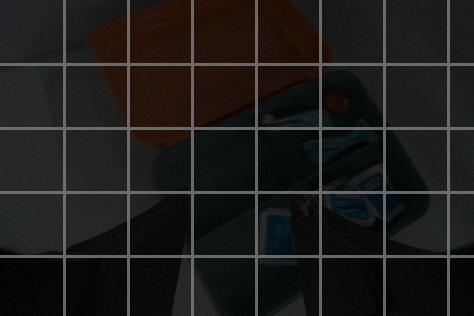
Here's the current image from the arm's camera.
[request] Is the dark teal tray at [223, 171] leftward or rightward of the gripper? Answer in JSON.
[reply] {"answer": "left"}
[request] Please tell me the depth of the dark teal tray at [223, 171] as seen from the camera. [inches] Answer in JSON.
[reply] {"answer_in": 10.4}
